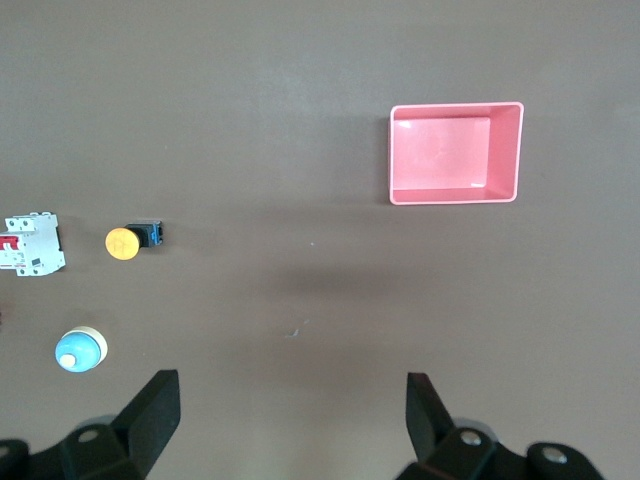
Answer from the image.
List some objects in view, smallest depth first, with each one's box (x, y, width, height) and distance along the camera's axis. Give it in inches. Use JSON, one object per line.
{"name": "white circuit breaker", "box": [0, 212, 65, 64], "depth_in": 19.0}
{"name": "pink plastic box", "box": [389, 102, 135, 103], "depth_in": 19.6}
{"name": "blue and white bottle", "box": [55, 326, 53, 47], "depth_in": 21.2}

